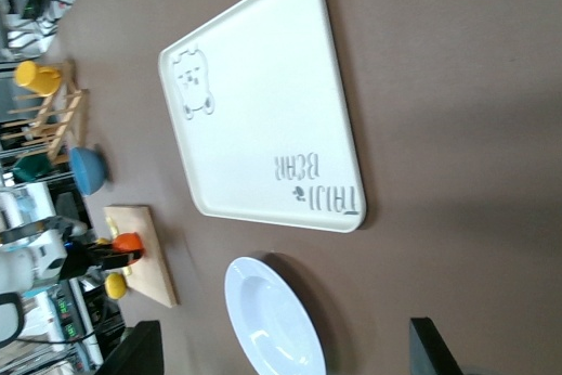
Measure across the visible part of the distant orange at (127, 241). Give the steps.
Actual size ≈ 6.4 cm
Opposite edges: (113, 241), (142, 242)
Size in the image = √((142 - 113)² + (242 - 241)²) = 29 px
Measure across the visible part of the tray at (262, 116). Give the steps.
Actual size ≈ 26.9 cm
Opposite edges: (236, 4), (281, 224)
Size in the image = √((281 - 236)² + (224 - 4)²) = 225 px
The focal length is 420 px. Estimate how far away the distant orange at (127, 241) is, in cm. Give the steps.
Depth = focal length × actual size / size in the image = 420 × 6.4 / 29 = 92.7 cm
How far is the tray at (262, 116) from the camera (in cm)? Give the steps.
Depth = focal length × actual size / size in the image = 420 × 26.9 / 225 = 50.2 cm
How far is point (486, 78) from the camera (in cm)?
30.1
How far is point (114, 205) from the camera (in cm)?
112.8
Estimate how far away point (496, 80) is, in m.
0.296
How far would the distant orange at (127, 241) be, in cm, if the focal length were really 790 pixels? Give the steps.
Depth = focal length × actual size / size in the image = 790 × 6.4 / 29 = 174.3 cm
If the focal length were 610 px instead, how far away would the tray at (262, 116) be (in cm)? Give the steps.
Depth = focal length × actual size / size in the image = 610 × 26.9 / 225 = 72.9 cm
